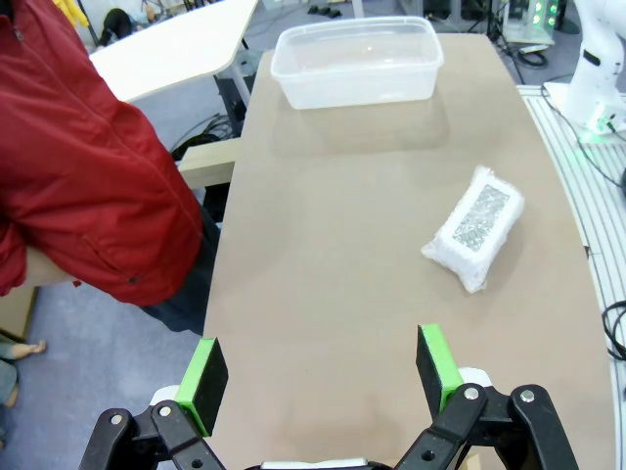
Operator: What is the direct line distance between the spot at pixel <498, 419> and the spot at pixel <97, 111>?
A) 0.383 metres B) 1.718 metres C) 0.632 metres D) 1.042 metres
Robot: C
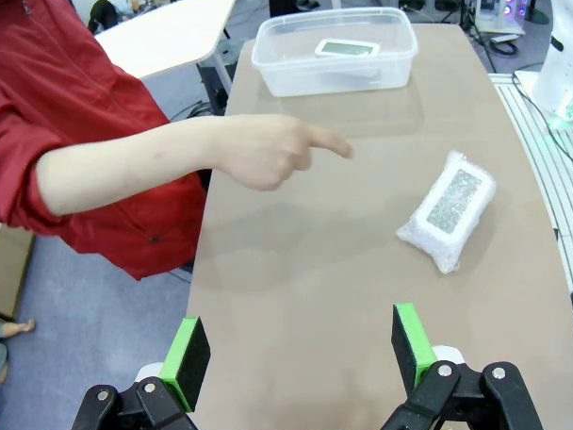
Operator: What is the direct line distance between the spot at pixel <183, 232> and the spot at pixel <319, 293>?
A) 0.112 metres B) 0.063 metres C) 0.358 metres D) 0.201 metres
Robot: C
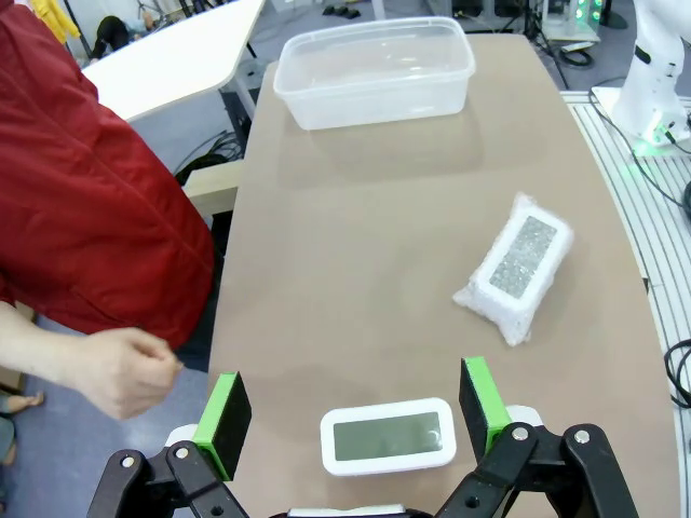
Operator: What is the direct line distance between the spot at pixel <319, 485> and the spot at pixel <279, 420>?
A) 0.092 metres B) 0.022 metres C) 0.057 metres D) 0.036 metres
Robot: A
